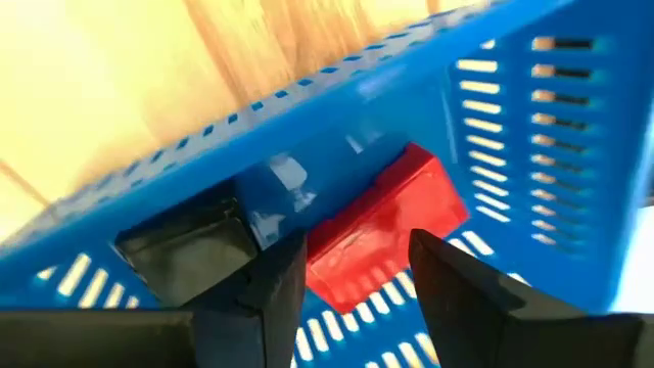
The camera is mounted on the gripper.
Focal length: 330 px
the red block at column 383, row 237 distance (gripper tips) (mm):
14
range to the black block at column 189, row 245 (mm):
91
